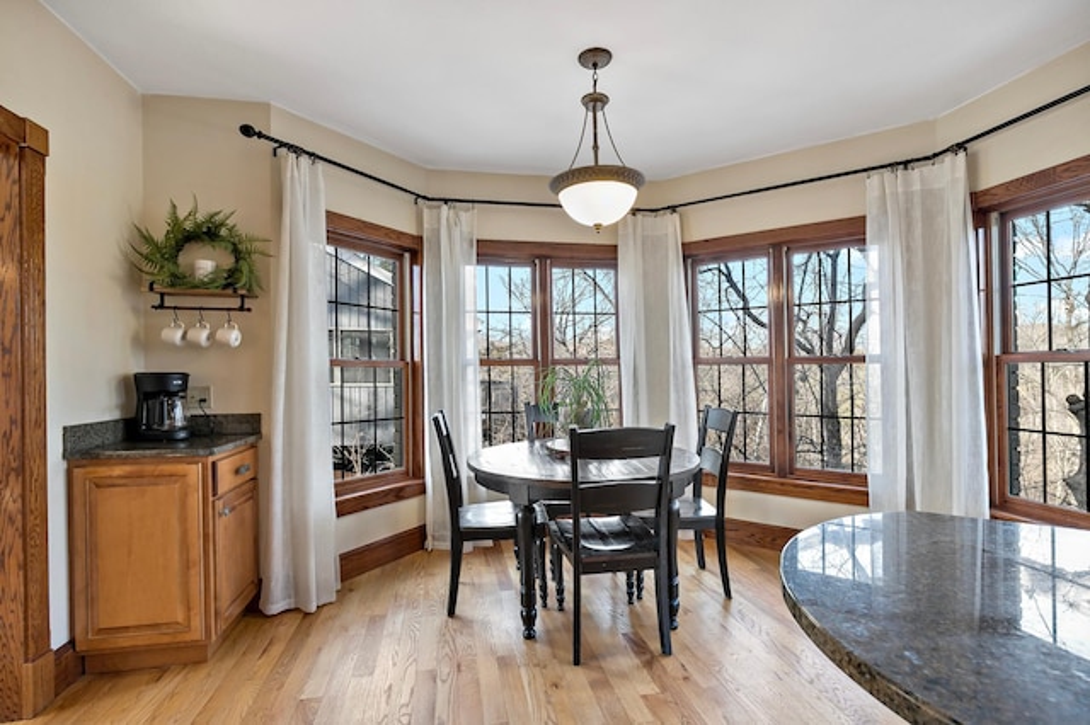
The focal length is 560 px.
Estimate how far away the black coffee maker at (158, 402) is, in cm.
260.0
